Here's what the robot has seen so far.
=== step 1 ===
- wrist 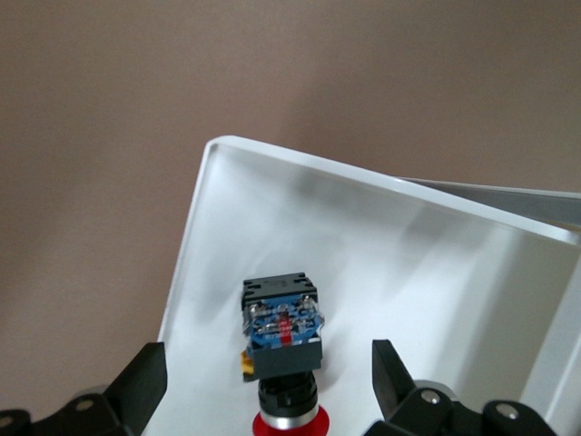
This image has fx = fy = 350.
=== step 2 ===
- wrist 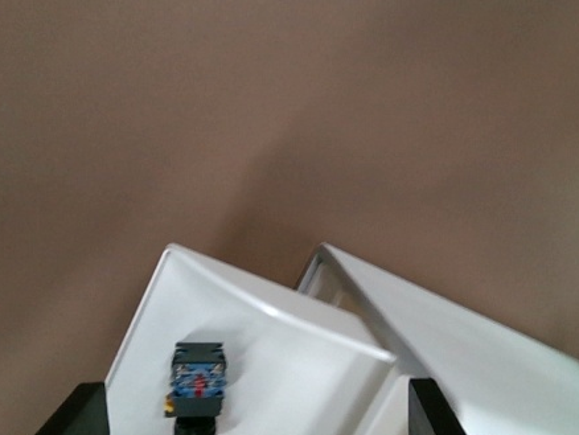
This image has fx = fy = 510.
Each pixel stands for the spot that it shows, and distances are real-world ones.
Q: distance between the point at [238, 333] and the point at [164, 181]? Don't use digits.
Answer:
nineteen centimetres
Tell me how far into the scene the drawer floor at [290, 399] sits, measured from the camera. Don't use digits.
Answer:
thirty-six centimetres
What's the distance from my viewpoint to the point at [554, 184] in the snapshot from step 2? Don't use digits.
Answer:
fifty-five centimetres
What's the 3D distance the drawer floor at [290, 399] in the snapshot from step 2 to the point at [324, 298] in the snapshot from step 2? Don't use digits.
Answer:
twelve centimetres
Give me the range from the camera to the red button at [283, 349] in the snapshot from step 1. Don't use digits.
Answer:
fifteen centimetres
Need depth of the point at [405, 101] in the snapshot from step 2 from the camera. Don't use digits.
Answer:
forty-nine centimetres
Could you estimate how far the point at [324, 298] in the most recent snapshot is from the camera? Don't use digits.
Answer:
forty-six centimetres
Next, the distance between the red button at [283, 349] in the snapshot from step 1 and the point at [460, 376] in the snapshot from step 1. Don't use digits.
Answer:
eleven centimetres
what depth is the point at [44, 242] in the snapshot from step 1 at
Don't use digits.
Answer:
thirty centimetres
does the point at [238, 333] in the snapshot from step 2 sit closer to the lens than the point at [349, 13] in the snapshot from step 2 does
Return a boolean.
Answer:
true
